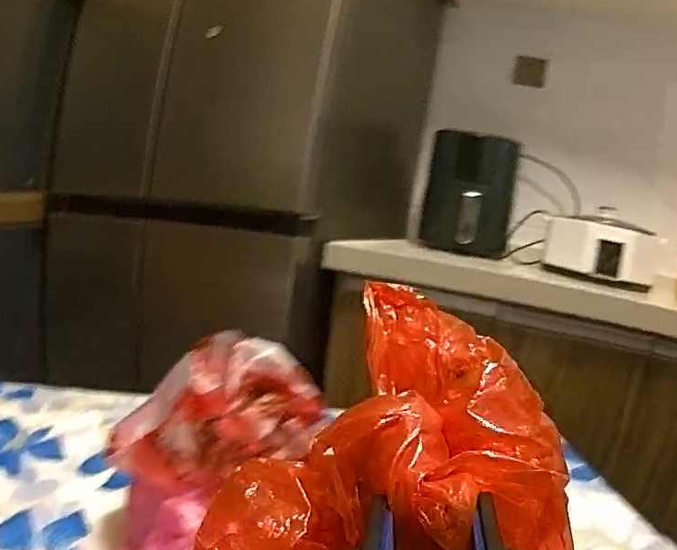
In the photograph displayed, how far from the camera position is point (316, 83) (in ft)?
3.123

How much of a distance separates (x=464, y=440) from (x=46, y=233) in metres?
1.372

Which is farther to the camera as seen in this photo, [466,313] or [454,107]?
[454,107]

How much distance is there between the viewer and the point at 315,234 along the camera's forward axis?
41.44 inches

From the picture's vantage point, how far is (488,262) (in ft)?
3.882

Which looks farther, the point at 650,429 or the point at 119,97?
the point at 119,97

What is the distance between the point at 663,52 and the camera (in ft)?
4.292

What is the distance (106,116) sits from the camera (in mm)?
1145

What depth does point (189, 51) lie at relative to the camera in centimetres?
104.7

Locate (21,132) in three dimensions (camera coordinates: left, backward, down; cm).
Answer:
(81.6, -124.4, -39.2)

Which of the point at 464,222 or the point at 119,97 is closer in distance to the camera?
the point at 119,97

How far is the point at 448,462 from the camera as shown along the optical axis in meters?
0.116

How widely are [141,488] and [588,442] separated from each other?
2.911 feet

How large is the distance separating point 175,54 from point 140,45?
114 mm

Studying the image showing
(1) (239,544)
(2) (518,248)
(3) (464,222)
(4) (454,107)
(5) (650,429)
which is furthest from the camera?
(4) (454,107)

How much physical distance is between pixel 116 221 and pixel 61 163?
25.8 centimetres

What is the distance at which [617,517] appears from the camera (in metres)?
0.432

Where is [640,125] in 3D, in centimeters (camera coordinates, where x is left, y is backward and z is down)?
(-80.2, -135.1, -44.6)

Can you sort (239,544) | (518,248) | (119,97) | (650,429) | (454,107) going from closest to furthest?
(239,544)
(650,429)
(119,97)
(518,248)
(454,107)

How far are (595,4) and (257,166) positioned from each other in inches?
38.60

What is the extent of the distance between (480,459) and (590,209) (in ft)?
4.790

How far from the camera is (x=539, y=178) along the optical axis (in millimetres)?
1454

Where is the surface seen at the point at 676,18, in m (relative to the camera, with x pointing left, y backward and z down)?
(-0.817, -1.151, -0.711)
